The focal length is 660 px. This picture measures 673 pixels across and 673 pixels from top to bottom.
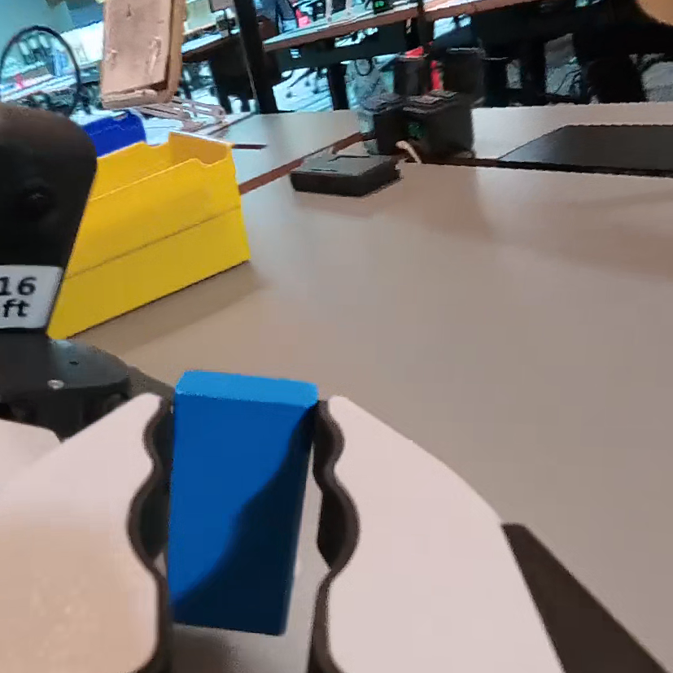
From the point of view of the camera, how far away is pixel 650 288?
41.4 centimetres

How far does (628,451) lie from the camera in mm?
293

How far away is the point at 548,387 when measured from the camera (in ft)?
1.13

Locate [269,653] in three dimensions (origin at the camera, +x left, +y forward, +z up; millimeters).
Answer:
(26, 228, -120)

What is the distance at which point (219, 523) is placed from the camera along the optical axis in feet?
0.45

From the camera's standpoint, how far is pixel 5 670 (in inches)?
2.44

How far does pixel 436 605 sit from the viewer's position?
0.260 ft

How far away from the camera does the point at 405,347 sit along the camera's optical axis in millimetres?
416

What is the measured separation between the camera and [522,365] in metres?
0.37

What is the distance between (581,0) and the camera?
2104 millimetres
